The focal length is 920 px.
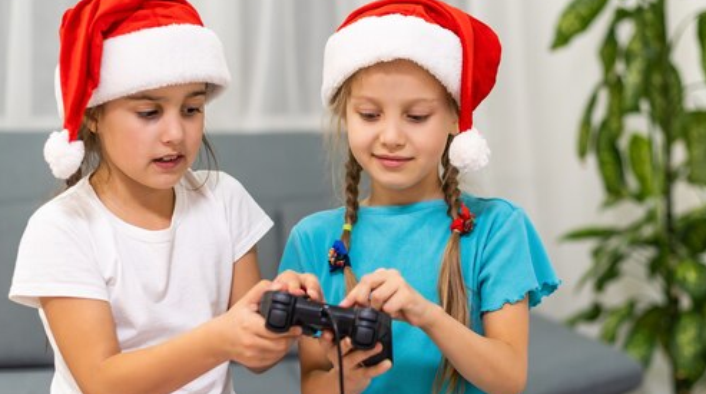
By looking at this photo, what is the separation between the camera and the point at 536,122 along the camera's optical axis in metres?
2.58

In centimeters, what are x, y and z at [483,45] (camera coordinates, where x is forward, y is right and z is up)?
(112, 16, 18)

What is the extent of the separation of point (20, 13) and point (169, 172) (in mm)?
1276

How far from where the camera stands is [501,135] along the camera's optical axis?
252cm

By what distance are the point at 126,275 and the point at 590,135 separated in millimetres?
1572

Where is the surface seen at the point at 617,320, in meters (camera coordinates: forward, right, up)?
(2.34, 0.68, -0.31)

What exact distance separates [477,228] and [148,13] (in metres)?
0.47

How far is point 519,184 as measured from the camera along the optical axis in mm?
2530

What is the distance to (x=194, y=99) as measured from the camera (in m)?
1.11

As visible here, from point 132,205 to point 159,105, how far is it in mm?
137

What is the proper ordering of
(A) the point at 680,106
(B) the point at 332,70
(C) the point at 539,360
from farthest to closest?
(A) the point at 680,106 → (C) the point at 539,360 → (B) the point at 332,70

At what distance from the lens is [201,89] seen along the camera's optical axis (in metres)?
1.12

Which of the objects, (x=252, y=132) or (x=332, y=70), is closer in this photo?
(x=332, y=70)

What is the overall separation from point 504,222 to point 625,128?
4.77 feet

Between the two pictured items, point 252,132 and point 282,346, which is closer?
point 282,346

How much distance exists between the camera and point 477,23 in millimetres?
1131

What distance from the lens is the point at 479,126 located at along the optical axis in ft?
8.06

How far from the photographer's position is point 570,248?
259cm

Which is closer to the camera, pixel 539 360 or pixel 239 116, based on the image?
pixel 539 360

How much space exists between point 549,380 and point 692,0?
4.50 ft

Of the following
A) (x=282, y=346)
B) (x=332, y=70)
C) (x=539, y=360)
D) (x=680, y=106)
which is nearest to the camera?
(x=282, y=346)

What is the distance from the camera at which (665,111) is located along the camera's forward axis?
2.31 m

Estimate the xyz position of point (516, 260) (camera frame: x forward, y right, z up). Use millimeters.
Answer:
(1097, 195, -75)
